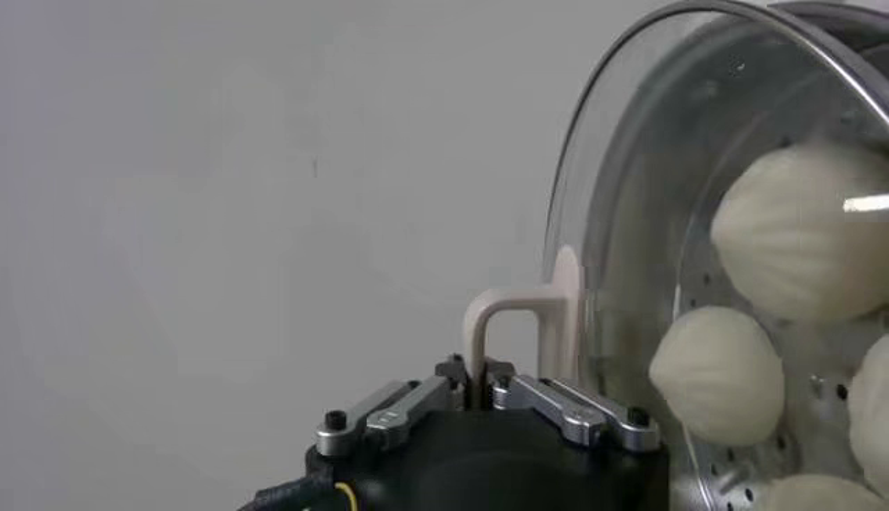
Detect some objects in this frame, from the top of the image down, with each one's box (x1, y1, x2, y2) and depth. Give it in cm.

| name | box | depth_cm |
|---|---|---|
| white steamed bun | [711, 144, 889, 322] | 18.1 |
| white steamed bun | [649, 307, 785, 446] | 23.9 |

